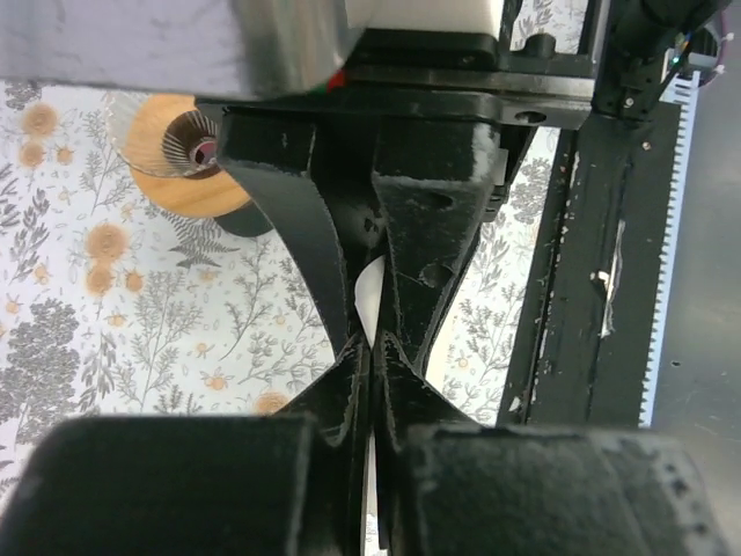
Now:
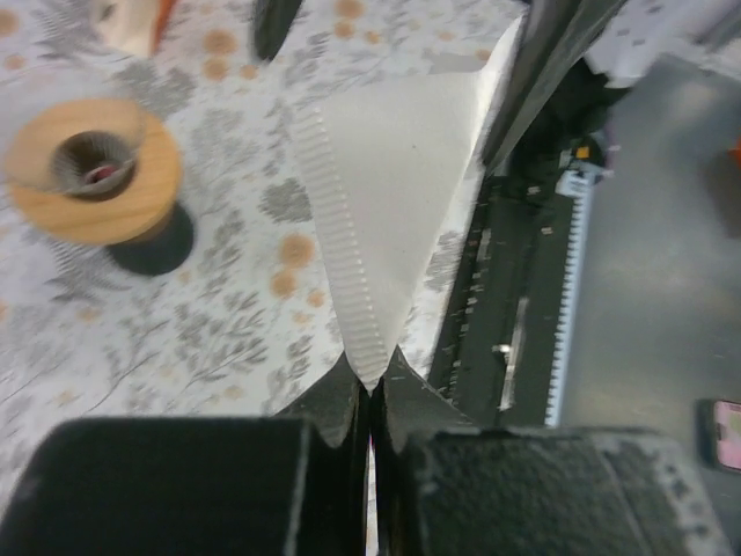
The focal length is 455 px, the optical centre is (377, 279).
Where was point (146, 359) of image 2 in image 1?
[262, 311]
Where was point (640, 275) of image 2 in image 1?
out of view
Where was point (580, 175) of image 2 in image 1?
[685, 77]
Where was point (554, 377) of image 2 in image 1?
[658, 300]
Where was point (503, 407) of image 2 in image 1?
[603, 334]
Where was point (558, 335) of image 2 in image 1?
[663, 257]
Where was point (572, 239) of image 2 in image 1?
[678, 151]
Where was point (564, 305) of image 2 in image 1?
[669, 224]
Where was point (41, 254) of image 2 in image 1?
[162, 225]
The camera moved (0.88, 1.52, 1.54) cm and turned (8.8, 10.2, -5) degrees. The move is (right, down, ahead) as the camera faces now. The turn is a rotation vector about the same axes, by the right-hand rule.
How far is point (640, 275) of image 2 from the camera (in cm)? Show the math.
Same point in image 1: out of view, so can't triangulate
Depth by eye ≈ 57.6 cm
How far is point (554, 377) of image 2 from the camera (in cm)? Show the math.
Same point in image 1: (658, 300)
Lens distortion: small
Without the rotation = (658, 300) rotated by (-8.8, -10.2, 5) degrees = (555, 386)
Parallax in y = 386 - 377 = 9 px, too small to triangulate
Depth by eye ≈ 51.3 cm
